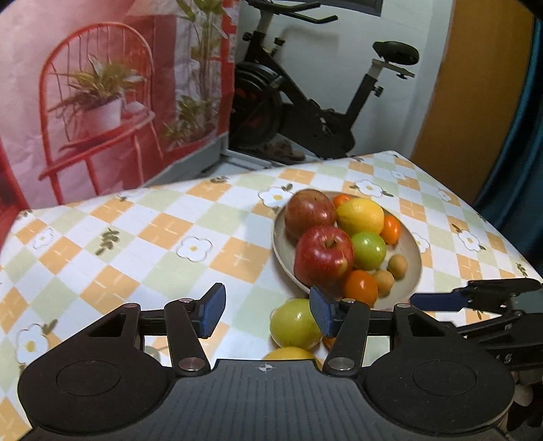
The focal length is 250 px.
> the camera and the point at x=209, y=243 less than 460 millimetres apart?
yes
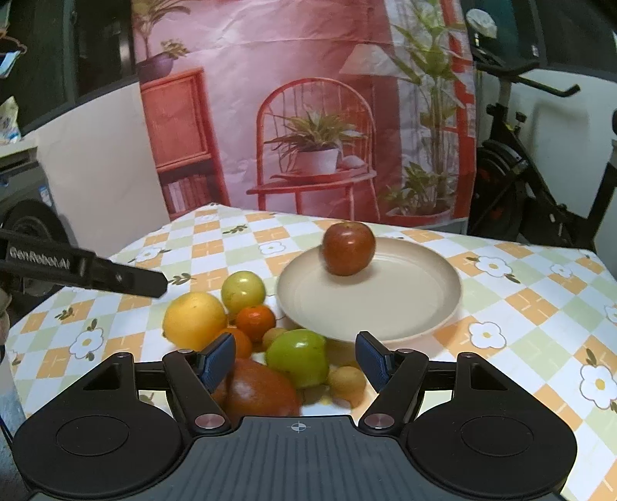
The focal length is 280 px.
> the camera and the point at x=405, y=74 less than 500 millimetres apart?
no
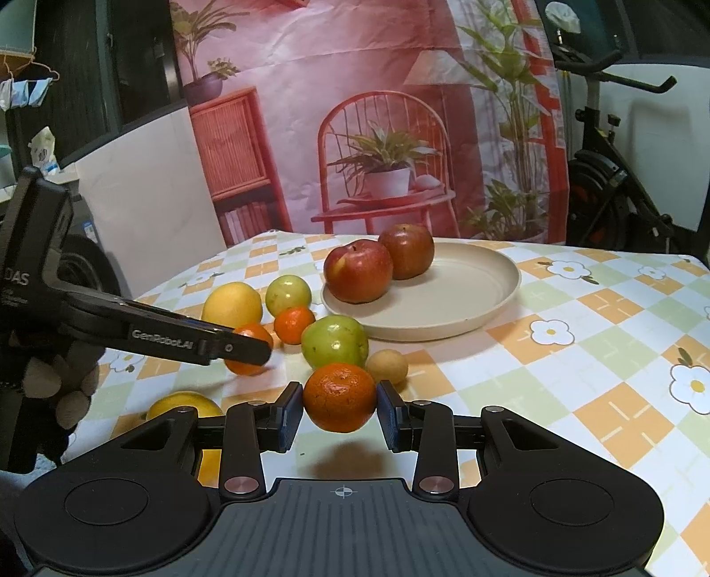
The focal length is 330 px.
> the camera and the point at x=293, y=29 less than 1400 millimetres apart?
yes
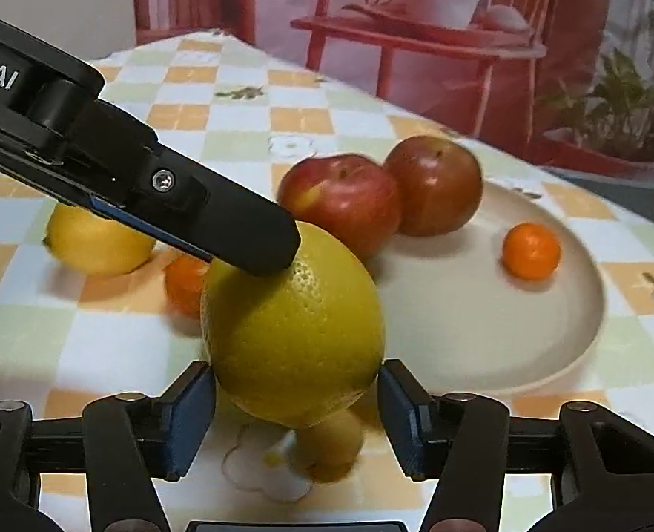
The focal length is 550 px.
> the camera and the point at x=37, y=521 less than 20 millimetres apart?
no
